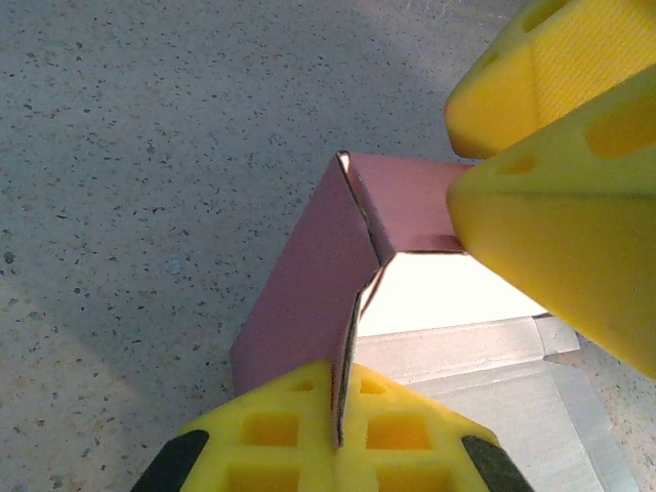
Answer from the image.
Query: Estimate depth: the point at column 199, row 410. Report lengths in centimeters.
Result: 16.2
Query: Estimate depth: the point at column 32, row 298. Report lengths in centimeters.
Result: 15.9
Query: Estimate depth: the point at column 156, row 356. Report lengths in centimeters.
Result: 16.6
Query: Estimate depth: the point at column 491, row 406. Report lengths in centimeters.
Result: 21.9
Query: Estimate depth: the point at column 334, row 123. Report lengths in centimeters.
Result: 28.8
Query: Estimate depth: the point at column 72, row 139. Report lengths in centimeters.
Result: 20.1
